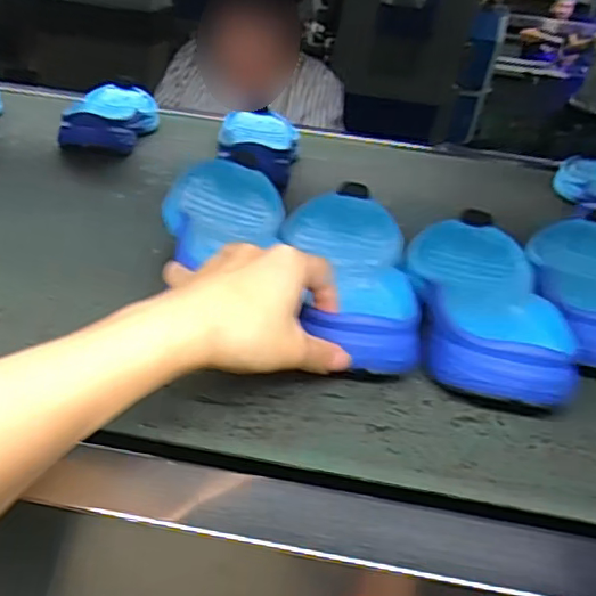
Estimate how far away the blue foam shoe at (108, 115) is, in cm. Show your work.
Edge pixels: (60, 121), (160, 120)
Actual size across the view ≈ 12.1 cm
Apparent size = √((160 - 60)² + (121 - 120)²) = 100 px
Focal length ≈ 640 px
Distance = focal length × actual size / apparent size = 640 × 12.1 / 100 = 77.4 cm
